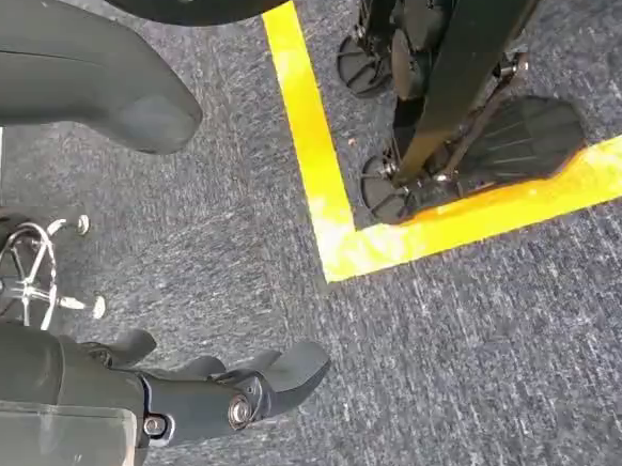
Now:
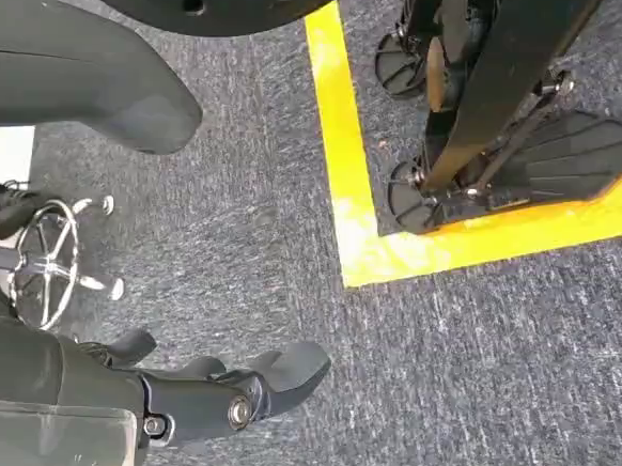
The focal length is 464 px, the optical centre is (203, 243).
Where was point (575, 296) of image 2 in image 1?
[546, 269]
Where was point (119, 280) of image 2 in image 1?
[100, 298]
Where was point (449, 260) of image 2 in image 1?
[425, 247]
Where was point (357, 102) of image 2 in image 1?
[323, 103]
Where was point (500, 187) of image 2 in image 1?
[466, 172]
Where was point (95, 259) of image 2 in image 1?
[74, 279]
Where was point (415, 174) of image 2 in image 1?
[386, 166]
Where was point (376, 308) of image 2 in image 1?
[360, 300]
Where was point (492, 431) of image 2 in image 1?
[482, 407]
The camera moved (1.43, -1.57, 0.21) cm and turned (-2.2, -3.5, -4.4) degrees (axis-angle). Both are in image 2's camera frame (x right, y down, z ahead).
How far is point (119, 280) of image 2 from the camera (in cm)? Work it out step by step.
Same point in image 1: (100, 298)
Lens distortion: small
Corrected for the turn = (100, 298) rotated by (2.2, 3.5, 4.4) degrees = (126, 273)
Shift in x = 126 - 119 = 7 px, too small to triangulate
Depth ~ 96.7 cm
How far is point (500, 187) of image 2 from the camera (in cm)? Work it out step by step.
Same point in image 1: (466, 172)
Lens distortion: small
Corrected for the turn = (466, 172) rotated by (2.2, 3.5, 4.4) degrees = (512, 173)
Shift in y = 173 - 187 = -14 px
Pixels from centre = 173 - 243 = -70 px
Depth = (focal length * move down - pixels from centre * move ahead) / shift = (464 * (-1.57) - (-70) * 0.21) / (-14) = (-728.48 - (-14.7)) / (-14) = -713.78 / (-14) = 51.0 cm
